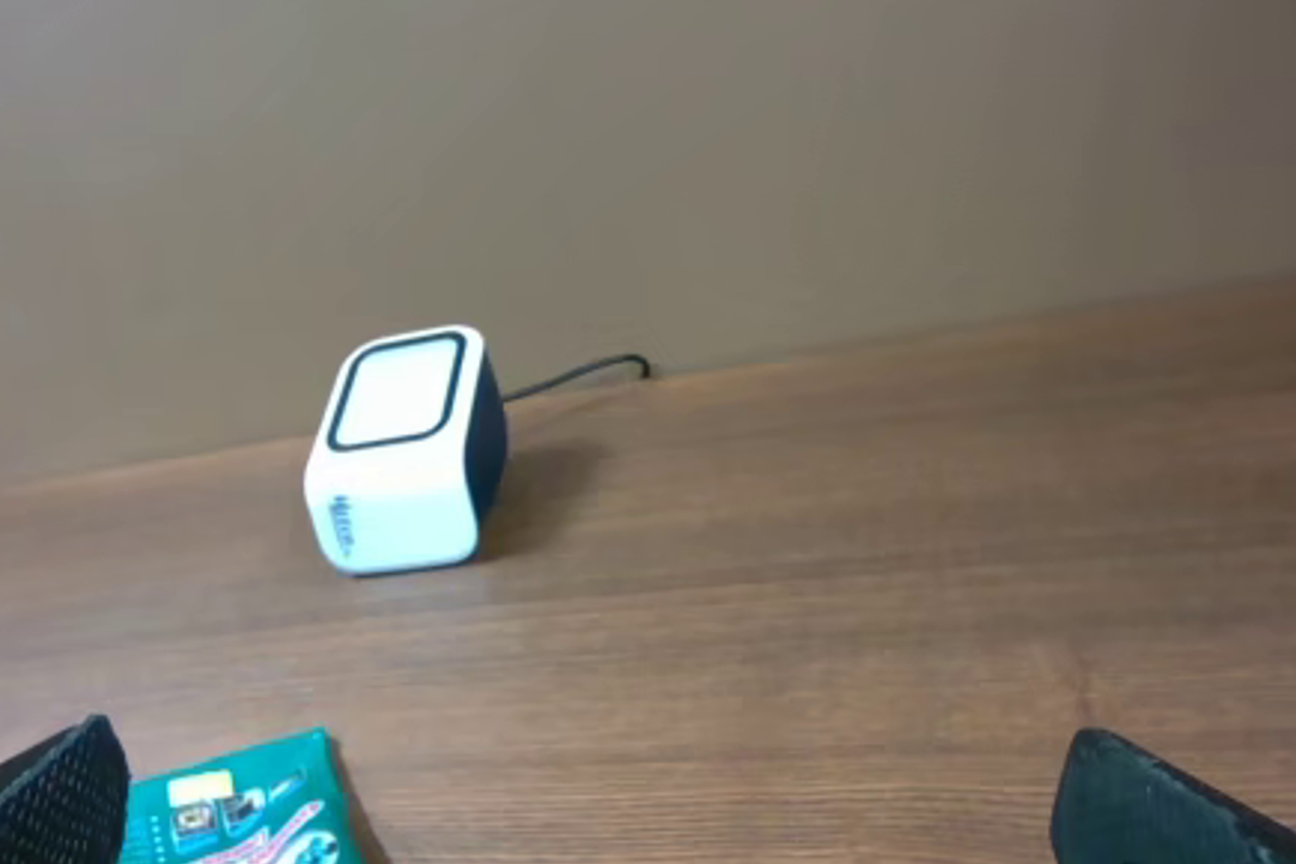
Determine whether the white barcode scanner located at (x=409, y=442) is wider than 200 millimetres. No.
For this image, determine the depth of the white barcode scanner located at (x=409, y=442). Roughly 49.1 centimetres.
